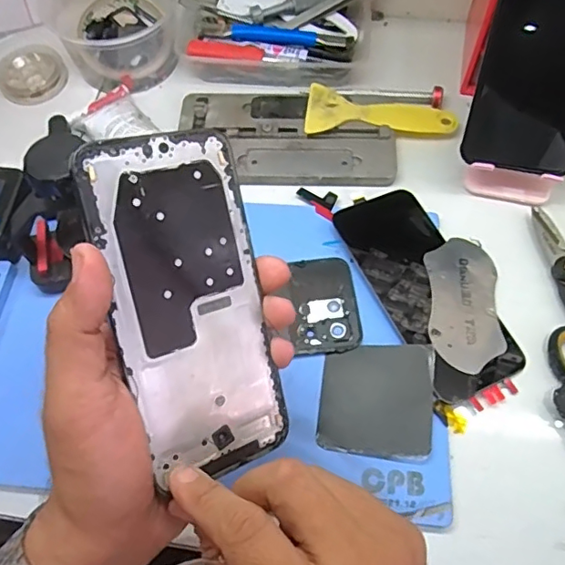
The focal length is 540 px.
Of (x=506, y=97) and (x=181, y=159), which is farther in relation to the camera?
(x=506, y=97)

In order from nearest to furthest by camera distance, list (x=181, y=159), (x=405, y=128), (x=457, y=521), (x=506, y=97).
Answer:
(x=181, y=159) < (x=457, y=521) < (x=506, y=97) < (x=405, y=128)

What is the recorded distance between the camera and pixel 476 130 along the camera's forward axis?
1.283ft

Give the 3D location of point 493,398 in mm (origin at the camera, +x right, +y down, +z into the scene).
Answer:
(138, 76, 355)

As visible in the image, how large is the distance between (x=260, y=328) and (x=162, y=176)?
86mm

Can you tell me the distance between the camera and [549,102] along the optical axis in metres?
0.368

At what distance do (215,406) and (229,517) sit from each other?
57 millimetres

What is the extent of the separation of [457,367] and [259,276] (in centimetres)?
16.6

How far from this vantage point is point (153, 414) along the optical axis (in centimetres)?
24.1

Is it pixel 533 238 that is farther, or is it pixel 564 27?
pixel 533 238

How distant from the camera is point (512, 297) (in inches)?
15.27

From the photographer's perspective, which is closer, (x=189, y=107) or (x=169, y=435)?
(x=169, y=435)

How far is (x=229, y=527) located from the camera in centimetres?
20.9

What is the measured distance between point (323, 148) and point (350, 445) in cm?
23.5

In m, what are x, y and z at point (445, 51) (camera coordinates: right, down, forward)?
(0.148, -0.210, 0.495)

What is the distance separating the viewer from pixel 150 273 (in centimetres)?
23.7

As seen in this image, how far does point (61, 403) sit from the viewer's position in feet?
0.689

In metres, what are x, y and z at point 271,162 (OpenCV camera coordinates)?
(-0.009, -0.097, 0.441)

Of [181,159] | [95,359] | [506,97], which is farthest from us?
[506,97]

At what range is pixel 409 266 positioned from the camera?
0.388 metres

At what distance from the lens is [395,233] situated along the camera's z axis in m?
0.401

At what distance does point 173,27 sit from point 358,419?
37.9 centimetres

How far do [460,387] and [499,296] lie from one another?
79 millimetres
